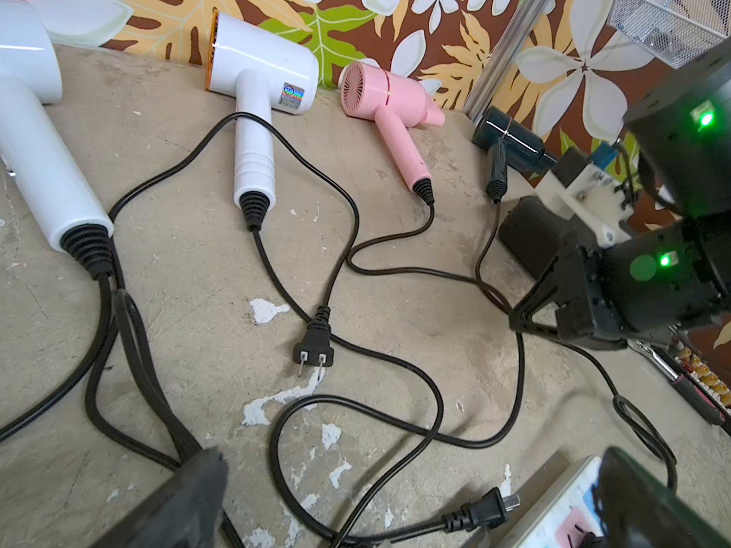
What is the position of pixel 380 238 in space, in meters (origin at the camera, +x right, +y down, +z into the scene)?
(0.018, -0.035, 0.393)

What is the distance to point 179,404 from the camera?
240mm

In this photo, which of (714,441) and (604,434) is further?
(714,441)

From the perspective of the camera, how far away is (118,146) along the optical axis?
345 millimetres

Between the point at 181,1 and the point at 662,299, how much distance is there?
1.808ft

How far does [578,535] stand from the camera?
241 millimetres

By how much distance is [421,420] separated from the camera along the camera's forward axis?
0.288 meters

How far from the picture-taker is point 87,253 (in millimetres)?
256

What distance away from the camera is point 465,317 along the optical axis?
1.228 ft

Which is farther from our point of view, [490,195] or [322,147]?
[490,195]

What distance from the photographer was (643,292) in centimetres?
20.9

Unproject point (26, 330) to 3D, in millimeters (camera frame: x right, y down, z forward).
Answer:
(-183, 28, 237)

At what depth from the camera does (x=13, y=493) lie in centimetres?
19.5

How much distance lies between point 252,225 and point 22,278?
0.137 meters

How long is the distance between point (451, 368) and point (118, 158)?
322 millimetres

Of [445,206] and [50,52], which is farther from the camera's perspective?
[445,206]

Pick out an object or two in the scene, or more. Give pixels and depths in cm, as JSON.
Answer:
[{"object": "loose plug", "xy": [483, 513], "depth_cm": 24.7}]

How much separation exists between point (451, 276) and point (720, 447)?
0.378 m
